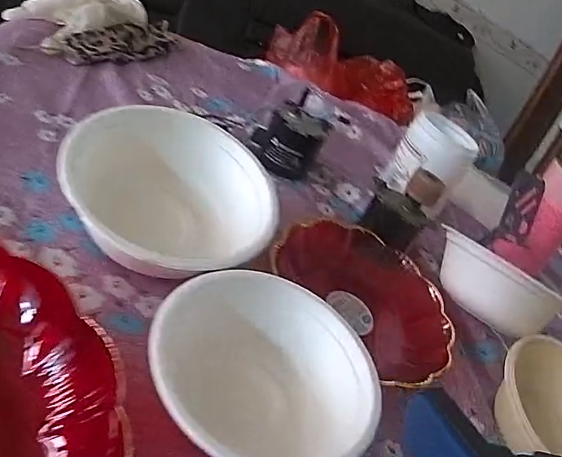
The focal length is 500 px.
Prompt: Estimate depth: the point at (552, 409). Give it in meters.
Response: 0.406 meters, roughly.

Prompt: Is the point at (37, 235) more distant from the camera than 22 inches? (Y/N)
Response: N.

